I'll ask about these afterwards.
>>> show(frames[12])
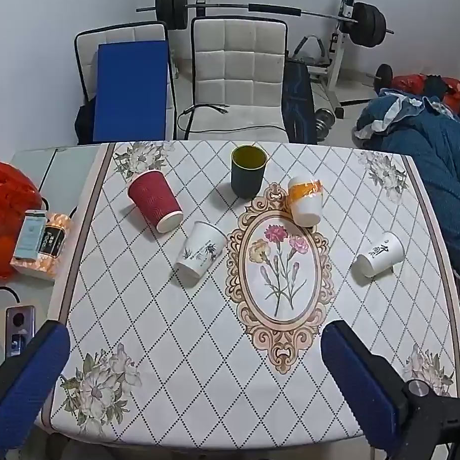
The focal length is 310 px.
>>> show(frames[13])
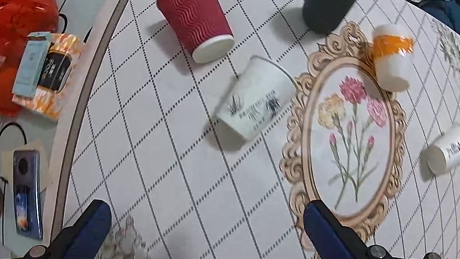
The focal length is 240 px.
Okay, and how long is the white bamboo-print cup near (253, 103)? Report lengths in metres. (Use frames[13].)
The estimated length of the white bamboo-print cup near (253, 103) is 0.093 m.
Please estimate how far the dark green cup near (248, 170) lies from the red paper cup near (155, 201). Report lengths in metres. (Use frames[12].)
Measured point to point, the dark green cup near (248, 170) and the red paper cup near (155, 201) are 0.194 m apart.
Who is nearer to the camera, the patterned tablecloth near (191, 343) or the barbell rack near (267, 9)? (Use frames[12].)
When the patterned tablecloth near (191, 343) and the barbell rack near (267, 9) are compared by distance to the camera, the closer is the patterned tablecloth.
